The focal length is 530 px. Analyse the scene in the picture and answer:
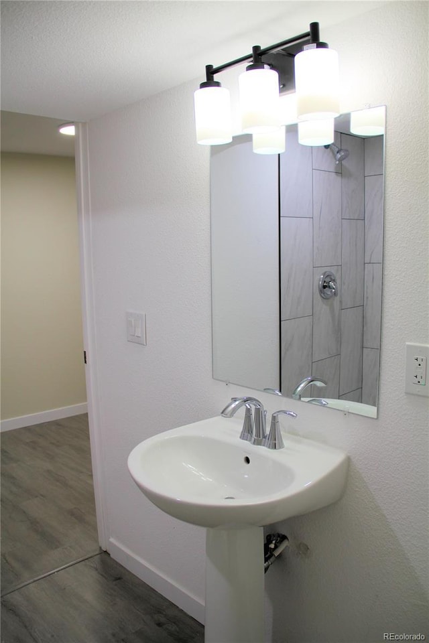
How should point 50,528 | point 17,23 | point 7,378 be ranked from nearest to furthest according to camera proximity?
point 17,23
point 50,528
point 7,378

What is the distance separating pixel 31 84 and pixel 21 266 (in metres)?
2.62

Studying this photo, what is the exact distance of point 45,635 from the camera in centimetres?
206

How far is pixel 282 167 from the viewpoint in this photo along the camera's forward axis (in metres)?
1.66

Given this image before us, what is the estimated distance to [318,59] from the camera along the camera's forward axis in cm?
133

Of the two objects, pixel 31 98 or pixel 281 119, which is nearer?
pixel 281 119

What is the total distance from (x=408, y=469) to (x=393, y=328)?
0.38 meters

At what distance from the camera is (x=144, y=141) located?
2154 mm

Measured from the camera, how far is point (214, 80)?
1688 mm

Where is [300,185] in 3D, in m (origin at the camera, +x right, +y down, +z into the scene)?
(0.26, -0.41, 1.62)

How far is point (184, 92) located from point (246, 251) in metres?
0.65

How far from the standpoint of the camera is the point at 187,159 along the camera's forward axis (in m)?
1.97

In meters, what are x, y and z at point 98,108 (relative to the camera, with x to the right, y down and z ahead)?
(-0.49, -0.90, 2.23)

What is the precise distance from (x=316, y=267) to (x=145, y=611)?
1.61 m

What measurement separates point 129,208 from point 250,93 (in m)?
0.95

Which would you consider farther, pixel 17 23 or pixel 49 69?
pixel 49 69

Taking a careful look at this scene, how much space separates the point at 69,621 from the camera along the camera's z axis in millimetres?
2133

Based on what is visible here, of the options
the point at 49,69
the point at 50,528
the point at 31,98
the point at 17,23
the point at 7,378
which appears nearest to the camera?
the point at 17,23

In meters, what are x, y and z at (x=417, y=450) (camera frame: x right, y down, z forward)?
(0.53, 0.34, 1.38)

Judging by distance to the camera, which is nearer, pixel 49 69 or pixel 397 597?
pixel 397 597

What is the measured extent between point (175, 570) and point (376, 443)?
1.24 m

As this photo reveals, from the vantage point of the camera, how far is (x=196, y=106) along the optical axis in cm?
164

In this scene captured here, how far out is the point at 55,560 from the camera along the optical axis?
254 cm
